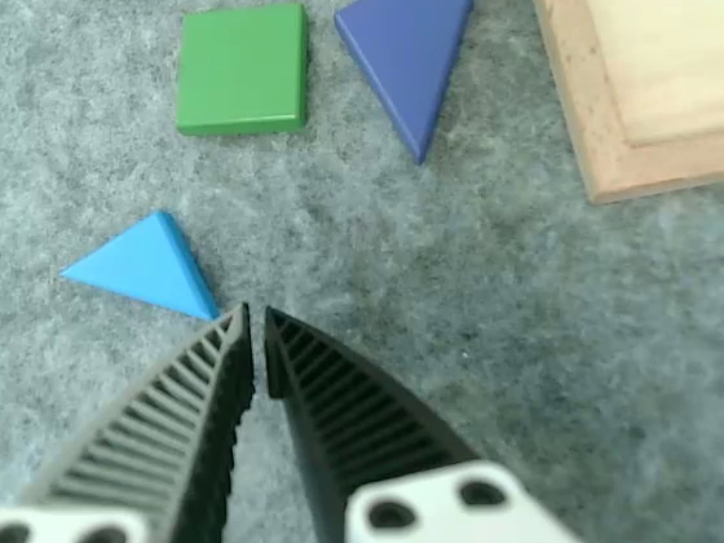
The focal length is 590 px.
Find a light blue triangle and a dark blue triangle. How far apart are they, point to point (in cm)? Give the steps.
Light blue triangle: pixel (148, 263), depth ≈ 16.6 cm
Dark blue triangle: pixel (401, 32), depth ≈ 16.0 cm
Difference across the image ≈ 9.4 cm
Depth difference = 16.6 − 16.0 = 0.6 cm
Straight-line distance = √(difference across the image² + depth difference²) = √(9.4² + 0.6²) = 9.4 cm
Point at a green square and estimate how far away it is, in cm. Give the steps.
Pixel: (242, 58)
Opposite edges: (179, 69), (304, 69)
Span in pixels = 304 − 179 = 125 px
Real span ≈ 3.8 cm
Depth = focal length × real span / span in pixels = 590 × 3.8 / 125 = 17.9 cm
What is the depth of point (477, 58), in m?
0.166
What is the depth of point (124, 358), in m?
0.168
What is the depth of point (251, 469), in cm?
15.6
